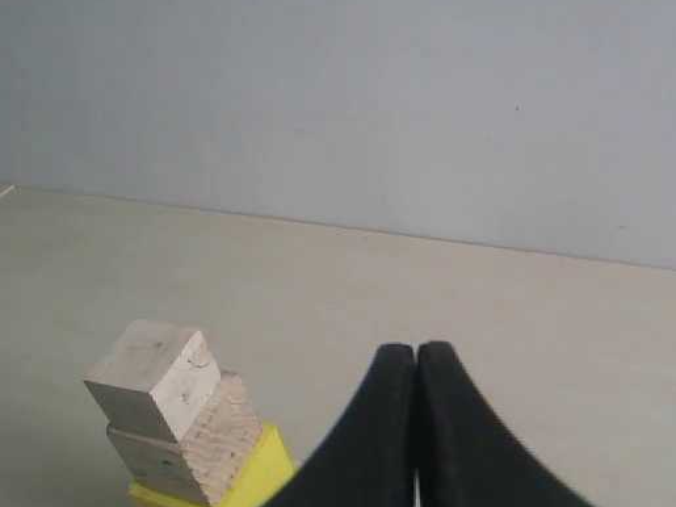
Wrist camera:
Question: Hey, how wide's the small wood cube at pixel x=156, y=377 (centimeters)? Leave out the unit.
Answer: 5.3

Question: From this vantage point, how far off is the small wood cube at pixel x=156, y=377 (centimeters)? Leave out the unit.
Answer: 29.7

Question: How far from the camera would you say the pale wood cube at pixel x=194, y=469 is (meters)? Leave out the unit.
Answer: 0.324

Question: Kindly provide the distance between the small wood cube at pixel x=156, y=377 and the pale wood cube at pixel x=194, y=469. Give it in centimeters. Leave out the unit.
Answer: 5.9

